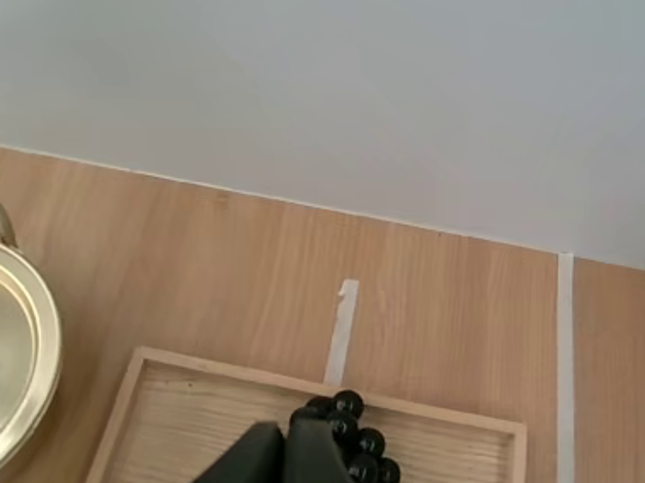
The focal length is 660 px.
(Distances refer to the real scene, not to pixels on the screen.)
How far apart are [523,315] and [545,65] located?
0.20 meters

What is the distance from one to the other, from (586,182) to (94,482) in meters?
0.37

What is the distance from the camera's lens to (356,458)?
1.226ft

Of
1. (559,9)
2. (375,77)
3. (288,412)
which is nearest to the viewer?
(559,9)

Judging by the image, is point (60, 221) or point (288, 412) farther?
point (60, 221)

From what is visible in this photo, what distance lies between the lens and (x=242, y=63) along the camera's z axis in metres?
0.42

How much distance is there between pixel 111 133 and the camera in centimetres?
50.3

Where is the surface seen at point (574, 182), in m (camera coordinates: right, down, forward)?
(0.173, -0.040, 0.446)

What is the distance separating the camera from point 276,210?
52.6cm

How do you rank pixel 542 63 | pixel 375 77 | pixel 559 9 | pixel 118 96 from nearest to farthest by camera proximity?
1. pixel 559 9
2. pixel 542 63
3. pixel 375 77
4. pixel 118 96

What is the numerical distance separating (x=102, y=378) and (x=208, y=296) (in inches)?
3.55

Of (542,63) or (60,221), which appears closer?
(542,63)

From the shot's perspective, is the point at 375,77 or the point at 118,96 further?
the point at 118,96

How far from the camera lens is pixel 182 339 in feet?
1.53

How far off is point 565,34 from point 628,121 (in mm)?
78

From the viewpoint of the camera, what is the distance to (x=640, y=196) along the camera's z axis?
1.455ft

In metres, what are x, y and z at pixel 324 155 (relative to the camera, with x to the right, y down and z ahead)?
(0.002, -0.061, 0.474)

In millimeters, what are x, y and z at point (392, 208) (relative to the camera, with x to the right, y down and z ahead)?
(55, -25, 512)

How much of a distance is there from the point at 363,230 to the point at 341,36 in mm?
176

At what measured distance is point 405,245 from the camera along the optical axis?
514 mm

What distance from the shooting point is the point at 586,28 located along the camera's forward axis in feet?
1.13

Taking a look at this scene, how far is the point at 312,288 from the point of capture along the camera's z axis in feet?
1.61

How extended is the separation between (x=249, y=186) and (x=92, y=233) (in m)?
0.12
